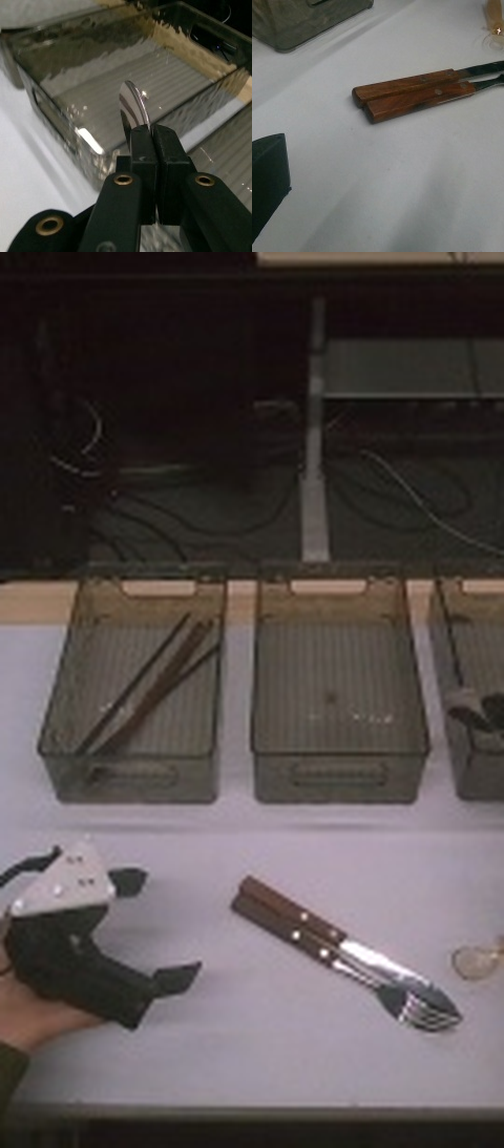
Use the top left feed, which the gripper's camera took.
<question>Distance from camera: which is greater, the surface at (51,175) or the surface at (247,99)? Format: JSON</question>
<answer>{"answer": "surface at (247,99)"}</answer>
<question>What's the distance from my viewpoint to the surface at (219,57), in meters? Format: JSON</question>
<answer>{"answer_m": 0.337}</answer>
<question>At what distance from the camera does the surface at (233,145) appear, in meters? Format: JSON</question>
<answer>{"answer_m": 0.273}</answer>
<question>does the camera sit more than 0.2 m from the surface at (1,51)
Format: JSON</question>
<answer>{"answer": true}</answer>
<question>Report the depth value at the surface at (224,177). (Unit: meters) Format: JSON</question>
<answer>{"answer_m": 0.245}</answer>
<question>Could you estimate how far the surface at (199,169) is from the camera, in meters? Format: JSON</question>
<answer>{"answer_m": 0.249}</answer>
